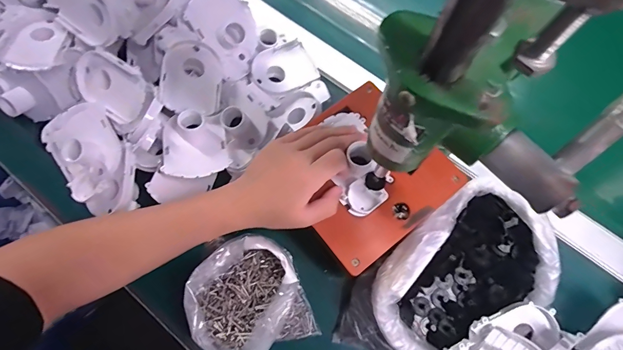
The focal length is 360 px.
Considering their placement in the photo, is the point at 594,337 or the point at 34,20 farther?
the point at 34,20

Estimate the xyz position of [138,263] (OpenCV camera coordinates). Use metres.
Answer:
(-0.162, 0.082, 0.336)

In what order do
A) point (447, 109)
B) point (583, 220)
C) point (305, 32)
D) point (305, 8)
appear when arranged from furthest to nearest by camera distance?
point (305, 8) > point (305, 32) > point (583, 220) > point (447, 109)

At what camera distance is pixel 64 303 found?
0.317 meters

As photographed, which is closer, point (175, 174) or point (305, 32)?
point (175, 174)

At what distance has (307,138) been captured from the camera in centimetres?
34.3

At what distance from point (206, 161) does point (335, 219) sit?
0.150m

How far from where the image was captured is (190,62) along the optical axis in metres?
0.407

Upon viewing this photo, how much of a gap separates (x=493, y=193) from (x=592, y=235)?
5.63 inches

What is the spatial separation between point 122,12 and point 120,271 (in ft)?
0.859

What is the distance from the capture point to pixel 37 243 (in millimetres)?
314

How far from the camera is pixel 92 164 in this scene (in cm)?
38.8

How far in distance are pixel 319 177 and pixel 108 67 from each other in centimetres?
27.6

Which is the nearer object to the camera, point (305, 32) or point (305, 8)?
point (305, 32)

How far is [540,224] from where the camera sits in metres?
0.354

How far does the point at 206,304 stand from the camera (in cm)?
34.5

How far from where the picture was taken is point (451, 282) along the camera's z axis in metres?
0.391

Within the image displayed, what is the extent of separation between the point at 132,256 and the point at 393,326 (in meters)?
0.255

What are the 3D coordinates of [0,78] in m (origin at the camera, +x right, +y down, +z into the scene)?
(-0.370, -0.115, 0.426)

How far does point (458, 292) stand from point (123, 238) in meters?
0.343

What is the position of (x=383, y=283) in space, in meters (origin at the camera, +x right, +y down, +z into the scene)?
(0.069, 0.104, 0.343)

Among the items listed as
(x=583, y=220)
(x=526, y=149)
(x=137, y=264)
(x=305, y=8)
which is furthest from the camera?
(x=305, y=8)

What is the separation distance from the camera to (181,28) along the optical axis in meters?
0.412
